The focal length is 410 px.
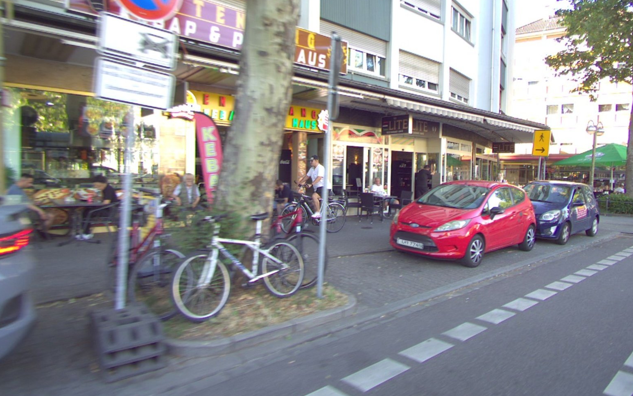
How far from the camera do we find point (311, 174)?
967 centimetres

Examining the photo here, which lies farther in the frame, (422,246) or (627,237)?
(627,237)

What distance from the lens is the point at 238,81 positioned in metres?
4.36

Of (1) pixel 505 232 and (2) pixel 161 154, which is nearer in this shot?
(1) pixel 505 232

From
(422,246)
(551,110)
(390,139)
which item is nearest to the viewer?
(422,246)

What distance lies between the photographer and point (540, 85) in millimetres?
37383

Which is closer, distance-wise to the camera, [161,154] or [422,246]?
[422,246]

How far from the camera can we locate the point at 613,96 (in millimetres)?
34415

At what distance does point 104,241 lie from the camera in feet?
25.2

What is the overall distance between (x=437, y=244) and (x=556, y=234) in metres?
4.35

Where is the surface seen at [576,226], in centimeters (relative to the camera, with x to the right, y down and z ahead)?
(657, 68, 1013)

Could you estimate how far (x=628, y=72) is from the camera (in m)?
16.8

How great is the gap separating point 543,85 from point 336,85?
3983cm

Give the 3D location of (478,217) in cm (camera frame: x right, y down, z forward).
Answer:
(285, 33, 708)

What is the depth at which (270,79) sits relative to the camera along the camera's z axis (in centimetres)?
430

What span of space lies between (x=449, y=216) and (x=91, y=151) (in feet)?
39.4

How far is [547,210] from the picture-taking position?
9.64 metres

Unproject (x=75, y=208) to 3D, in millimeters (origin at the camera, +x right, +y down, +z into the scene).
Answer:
(-4760, 187, 8189)

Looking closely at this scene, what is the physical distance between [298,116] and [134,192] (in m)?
4.84

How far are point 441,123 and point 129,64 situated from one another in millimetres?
14427

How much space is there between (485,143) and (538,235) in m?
12.9

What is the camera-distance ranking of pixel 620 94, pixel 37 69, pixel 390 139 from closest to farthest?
1. pixel 37 69
2. pixel 390 139
3. pixel 620 94

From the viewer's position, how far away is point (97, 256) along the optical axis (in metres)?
6.52
